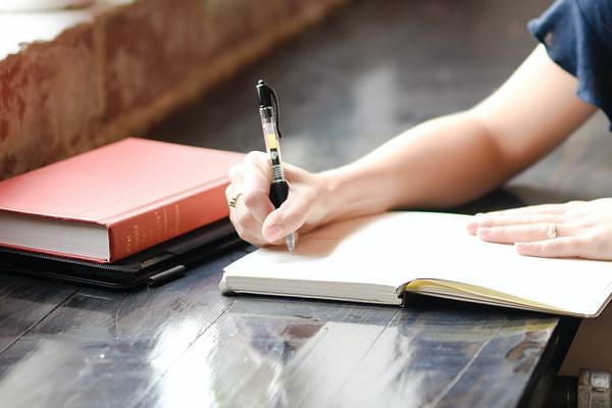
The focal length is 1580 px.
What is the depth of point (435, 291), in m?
1.143
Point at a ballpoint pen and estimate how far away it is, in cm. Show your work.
Pixel: (273, 147)
Edges: (263, 82), (290, 251)
Size in the image = sqrt((290 - 263)**2 + (251 - 82)**2) = 171 px
Real size ~ 13.4 cm
Depth = focal length * real size / size in the image = 1580 * 13.4 / 171 = 123.8 cm
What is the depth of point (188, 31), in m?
1.804
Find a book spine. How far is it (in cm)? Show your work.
Pixel: (166, 221)
Edges: (110, 245), (224, 198)
Size in the image = sqrt((224 - 110)**2 + (245 - 198)**2) = 123 px
Real size ~ 9.9 cm
Depth = focal length * real size / size in the image = 1580 * 9.9 / 123 = 127.2 cm
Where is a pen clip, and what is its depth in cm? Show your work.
Pixel: (268, 101)
Edges: (260, 80), (281, 137)
Size in the image = sqrt((281 - 260)**2 + (137 - 80)**2) = 61 px
Real size ~ 4.8 cm
Depth = focal length * real size / size in the image = 1580 * 4.8 / 61 = 124.3 cm
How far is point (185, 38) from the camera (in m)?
1.794
